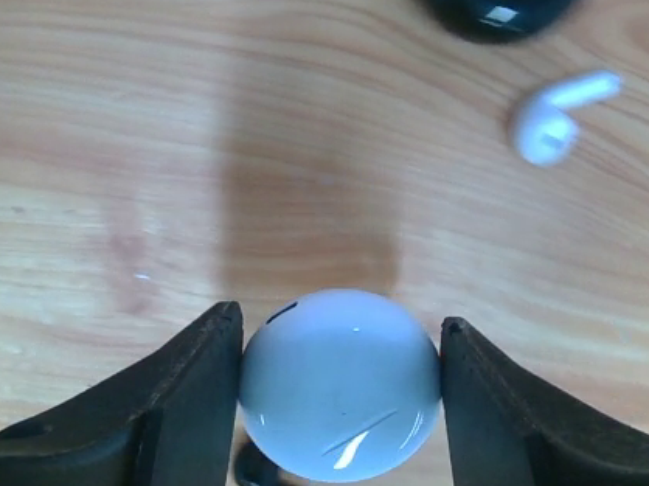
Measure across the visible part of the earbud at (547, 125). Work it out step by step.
True size: about 3.0 cm
Edge pixels: (523, 156), (591, 73)
Size in pixels = sqrt((591 - 523)^2 + (156 - 73)^2) = 107 px
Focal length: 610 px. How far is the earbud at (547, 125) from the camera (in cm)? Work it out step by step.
Depth = focal length * true size / size in pixels = 610 * 3.0 / 107 = 17.1 cm
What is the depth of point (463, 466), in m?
0.12
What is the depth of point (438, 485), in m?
0.20
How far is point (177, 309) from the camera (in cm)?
17.9
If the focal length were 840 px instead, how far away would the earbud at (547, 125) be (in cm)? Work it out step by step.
Depth = focal length * true size / size in pixels = 840 * 3.0 / 107 = 23.6 cm
